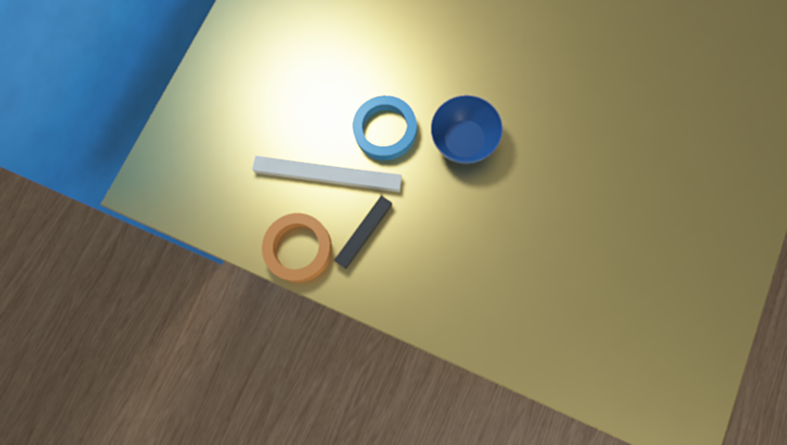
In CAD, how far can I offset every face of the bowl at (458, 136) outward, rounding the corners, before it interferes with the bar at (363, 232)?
11.3 centimetres
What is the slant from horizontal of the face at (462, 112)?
52°
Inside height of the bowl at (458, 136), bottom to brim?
4.5 centimetres
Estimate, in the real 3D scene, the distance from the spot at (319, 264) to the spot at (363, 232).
8.8 centimetres
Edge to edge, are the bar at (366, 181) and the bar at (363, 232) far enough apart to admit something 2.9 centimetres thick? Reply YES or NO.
NO
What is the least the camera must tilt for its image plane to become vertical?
76°
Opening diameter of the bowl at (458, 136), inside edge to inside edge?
11.4 centimetres
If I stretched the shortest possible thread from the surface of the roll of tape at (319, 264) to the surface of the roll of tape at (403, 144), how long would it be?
14.2 centimetres
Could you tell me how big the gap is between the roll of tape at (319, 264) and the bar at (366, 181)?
6.5 centimetres
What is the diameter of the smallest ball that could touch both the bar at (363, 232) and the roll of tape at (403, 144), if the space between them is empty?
6.7 centimetres
